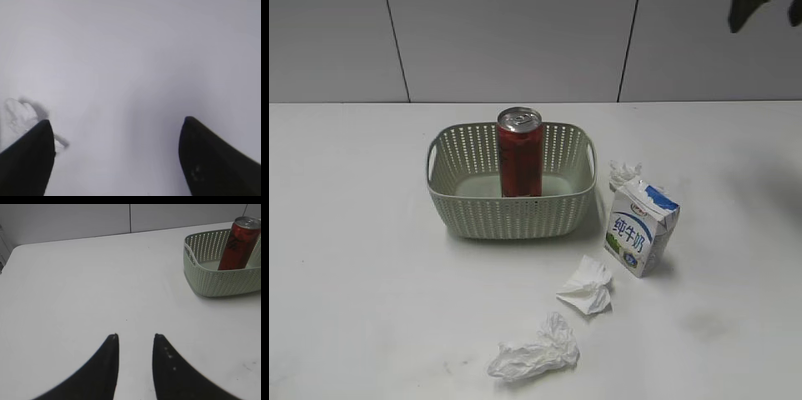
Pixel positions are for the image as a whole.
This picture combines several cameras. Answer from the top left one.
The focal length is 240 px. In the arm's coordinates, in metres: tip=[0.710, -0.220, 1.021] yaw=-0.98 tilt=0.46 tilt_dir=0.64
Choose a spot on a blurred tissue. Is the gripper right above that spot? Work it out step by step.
Blurred tissue: at (24, 114)
Where the gripper would land: (119, 110)
Error right in the image ≈ -0.130 m
Error up in the image ≈ -0.005 m
Image right, in the arm's axes = (cos(yaw), sin(yaw)) = (cos(-0.98), sin(-0.98)) = (0.557, -0.830)
Image up, in the arm's axes = (-sin(yaw), cos(yaw)) = (0.830, 0.557)
Move = error right * image right + error up * image up = -0.130 * (0.557, -0.830) + (-0.005) * (0.830, 0.557) = (-0.077, 0.105) m
Goal = tip + move = (0.710, -0.220) + (-0.077, 0.105) = (0.633, -0.115) m
Length of the move = sqrt((-0.077)^2 + 0.105^2) = 0.130 m
Lined up (within 0.02 m)? 0.130 >= 0.02, so no
